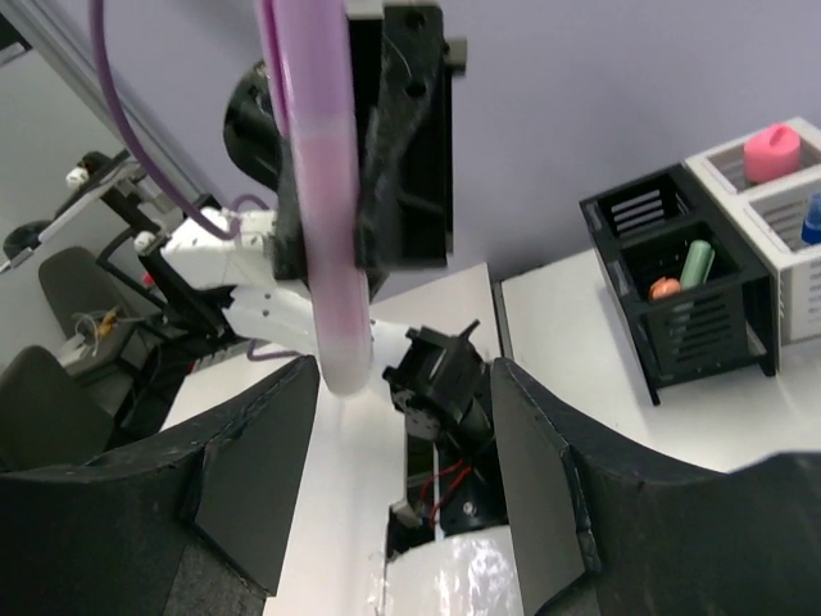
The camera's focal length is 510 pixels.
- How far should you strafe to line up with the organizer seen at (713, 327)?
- Maybe 25.4 cm to the right.
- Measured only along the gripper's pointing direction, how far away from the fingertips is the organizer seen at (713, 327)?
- 18.0 cm more.
